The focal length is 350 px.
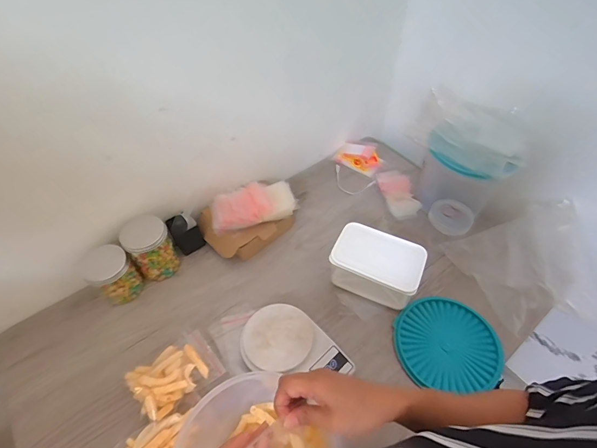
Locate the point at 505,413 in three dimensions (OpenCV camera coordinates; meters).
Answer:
(0.237, 0.216, 0.396)

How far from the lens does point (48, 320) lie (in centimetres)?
75.7

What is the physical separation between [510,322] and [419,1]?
0.798m

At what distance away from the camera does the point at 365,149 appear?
104.8cm

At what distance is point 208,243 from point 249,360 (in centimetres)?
30.5

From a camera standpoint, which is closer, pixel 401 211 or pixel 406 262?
pixel 406 262

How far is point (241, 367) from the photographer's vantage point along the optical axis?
709mm

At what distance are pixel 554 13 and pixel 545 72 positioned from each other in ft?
0.736

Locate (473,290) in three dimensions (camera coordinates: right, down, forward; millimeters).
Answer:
(388, 146, 767)

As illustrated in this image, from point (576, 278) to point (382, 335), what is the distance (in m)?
0.469

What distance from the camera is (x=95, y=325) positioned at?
75.4cm

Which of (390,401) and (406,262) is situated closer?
(390,401)

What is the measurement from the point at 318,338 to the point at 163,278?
38.7cm

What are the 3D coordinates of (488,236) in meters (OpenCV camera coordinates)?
(0.436, 0.030, 0.793)

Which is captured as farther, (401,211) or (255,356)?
(401,211)

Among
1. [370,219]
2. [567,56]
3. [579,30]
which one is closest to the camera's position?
[579,30]

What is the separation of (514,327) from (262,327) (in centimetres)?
50.7

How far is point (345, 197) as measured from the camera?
986 millimetres

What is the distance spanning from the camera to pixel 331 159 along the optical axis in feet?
3.495

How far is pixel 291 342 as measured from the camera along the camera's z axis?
0.694 m

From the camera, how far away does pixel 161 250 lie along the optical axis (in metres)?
0.771

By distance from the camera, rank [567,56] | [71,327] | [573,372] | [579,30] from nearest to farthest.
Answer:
[579,30], [567,56], [71,327], [573,372]

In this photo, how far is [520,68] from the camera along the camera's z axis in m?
0.700
